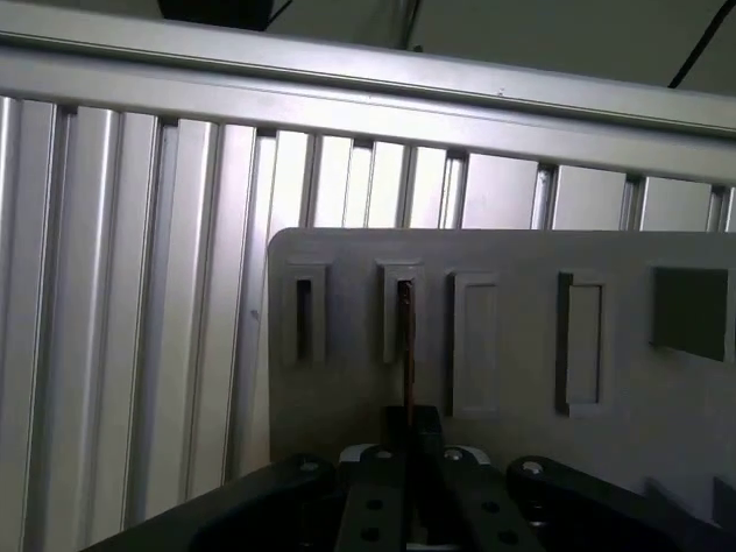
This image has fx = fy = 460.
the depth at the surface at column 677, row 365 in millimetres? Tell me briefly.
Somewhere near 195 mm.

The surface at column 523, row 386 is how far from the camera in millimetres? Tell me briefly.
I'd say 190 mm.

What is the depth value of the surface at column 242, row 263 in millimetres? Tell me briefly.
189 mm from the camera.

